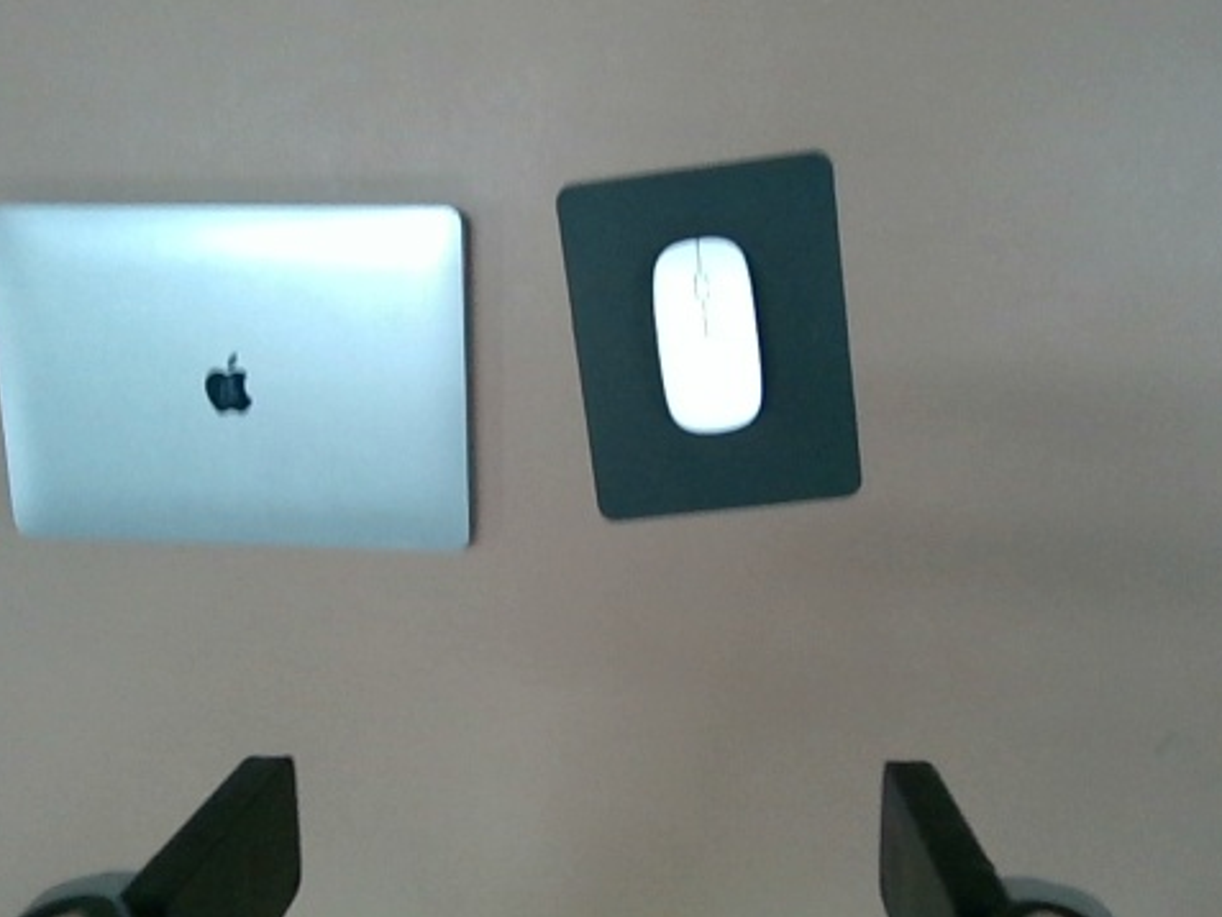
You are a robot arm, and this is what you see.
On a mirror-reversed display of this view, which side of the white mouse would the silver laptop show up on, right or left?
right

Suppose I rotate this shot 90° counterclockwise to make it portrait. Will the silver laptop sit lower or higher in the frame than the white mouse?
lower

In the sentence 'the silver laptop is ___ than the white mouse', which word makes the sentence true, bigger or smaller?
bigger

